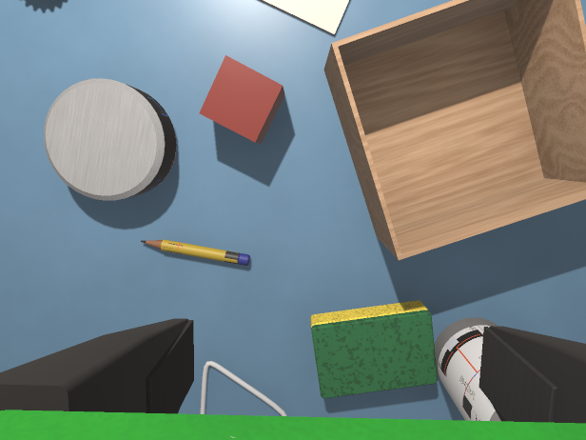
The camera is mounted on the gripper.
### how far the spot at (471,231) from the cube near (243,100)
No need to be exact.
Approximately 0.17 m

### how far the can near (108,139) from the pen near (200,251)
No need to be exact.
Approximately 0.11 m

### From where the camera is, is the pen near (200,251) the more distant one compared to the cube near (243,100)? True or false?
True

